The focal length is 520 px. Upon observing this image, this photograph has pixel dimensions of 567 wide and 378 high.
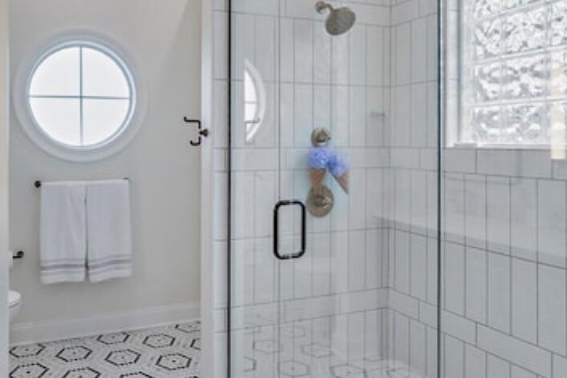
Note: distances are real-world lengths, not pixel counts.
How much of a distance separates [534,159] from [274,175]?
0.95 meters

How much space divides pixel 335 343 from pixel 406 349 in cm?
29

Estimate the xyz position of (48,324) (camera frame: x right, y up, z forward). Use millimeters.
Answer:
(-1463, -849, 3108)

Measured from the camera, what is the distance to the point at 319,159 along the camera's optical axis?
2.10m

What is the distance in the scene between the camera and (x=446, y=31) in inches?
94.7

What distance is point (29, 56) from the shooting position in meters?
2.89

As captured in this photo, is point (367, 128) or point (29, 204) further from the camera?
point (29, 204)

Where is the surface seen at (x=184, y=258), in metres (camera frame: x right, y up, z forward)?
(-0.69, -0.48, 3.56)

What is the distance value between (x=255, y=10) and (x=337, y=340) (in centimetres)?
138

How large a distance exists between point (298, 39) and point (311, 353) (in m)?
1.24

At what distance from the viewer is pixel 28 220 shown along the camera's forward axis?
9.80ft

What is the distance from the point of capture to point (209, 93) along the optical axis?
7.29 feet

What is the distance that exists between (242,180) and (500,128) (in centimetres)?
106

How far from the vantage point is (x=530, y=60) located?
217 centimetres

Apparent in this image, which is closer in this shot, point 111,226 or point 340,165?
point 340,165

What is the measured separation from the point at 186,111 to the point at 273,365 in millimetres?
1863

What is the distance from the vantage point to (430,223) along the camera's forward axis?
200 cm

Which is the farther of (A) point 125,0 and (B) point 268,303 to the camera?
(A) point 125,0

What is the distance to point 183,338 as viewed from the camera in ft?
10.9

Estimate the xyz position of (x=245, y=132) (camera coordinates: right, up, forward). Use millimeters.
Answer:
(-166, 245, 2220)

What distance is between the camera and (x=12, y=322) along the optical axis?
3.01 metres
